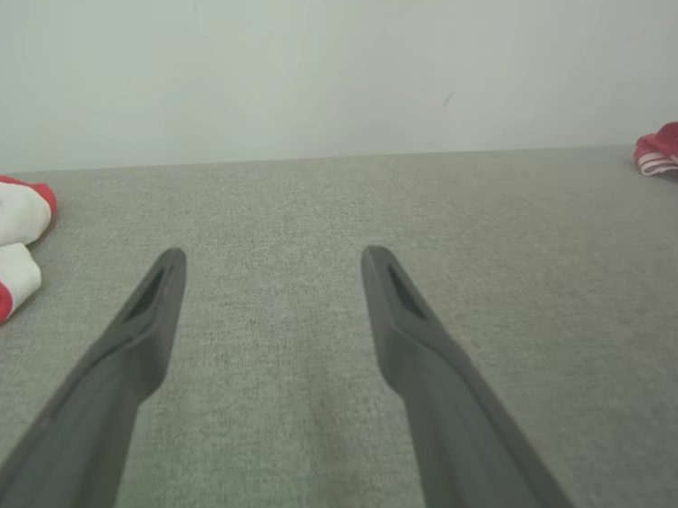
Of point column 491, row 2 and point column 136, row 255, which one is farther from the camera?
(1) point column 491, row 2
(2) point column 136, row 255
1
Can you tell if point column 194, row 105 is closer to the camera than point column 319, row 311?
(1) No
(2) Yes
1
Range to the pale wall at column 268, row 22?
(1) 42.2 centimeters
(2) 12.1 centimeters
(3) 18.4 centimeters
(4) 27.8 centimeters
1
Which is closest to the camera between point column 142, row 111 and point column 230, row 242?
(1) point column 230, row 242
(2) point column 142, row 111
1
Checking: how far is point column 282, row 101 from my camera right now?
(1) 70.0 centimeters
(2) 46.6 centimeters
2
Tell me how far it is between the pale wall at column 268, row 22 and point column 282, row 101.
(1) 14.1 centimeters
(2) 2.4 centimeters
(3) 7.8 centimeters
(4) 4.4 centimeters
3
